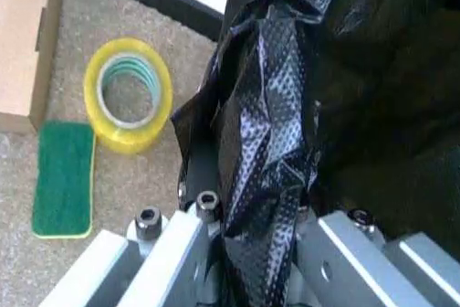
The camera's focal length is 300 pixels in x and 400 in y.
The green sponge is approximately 0.064m in width.
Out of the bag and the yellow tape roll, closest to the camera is the bag.
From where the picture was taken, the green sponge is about 0.376m away.
